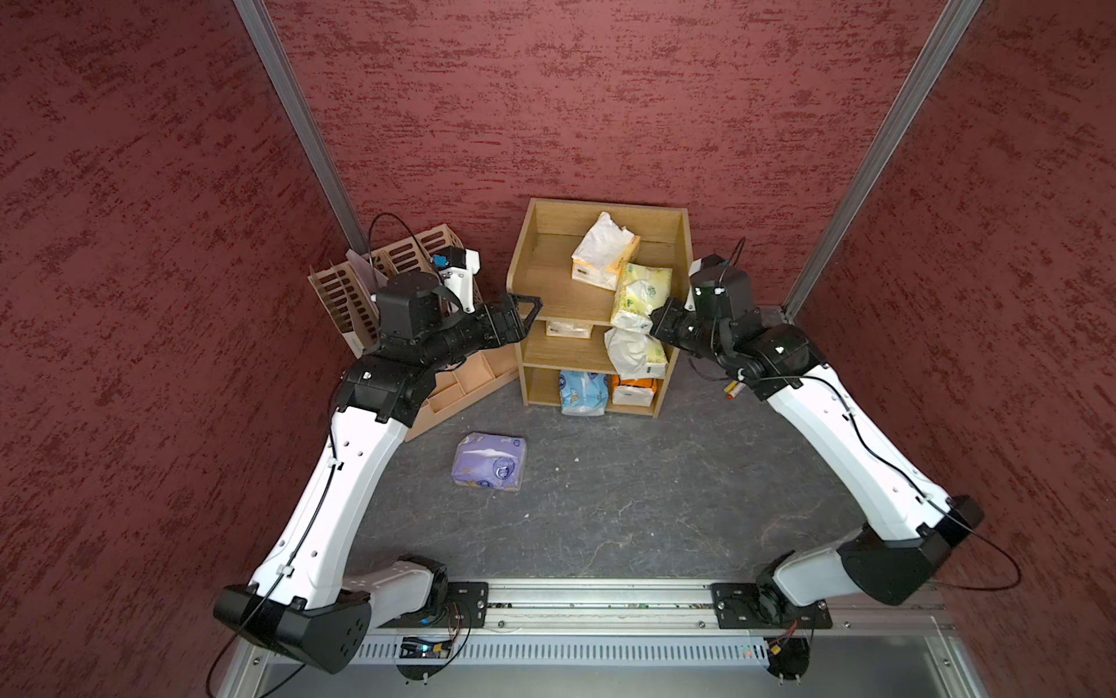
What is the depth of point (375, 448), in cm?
42.8
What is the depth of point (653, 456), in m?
0.945
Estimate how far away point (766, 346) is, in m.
0.474
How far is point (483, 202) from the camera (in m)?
1.007
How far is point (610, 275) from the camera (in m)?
0.786
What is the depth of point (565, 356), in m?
0.902
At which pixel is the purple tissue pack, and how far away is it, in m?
(494, 460), 0.863 m
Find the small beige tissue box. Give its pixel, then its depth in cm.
(554, 330), 91.8 cm
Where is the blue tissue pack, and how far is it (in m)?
(581, 393), 0.969 m
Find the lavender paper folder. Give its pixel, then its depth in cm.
(371, 278), 95.0 cm
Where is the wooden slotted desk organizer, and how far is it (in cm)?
(451, 383), 98.2 cm
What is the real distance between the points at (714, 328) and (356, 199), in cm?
90.8
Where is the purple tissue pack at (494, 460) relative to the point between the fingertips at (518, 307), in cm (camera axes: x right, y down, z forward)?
-7.5, 29.6, 20.0
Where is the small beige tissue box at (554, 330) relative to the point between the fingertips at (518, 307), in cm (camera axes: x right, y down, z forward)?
4.7, 2.6, 25.6
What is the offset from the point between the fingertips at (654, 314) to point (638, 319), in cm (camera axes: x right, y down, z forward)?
-2.8, 0.7, -0.2
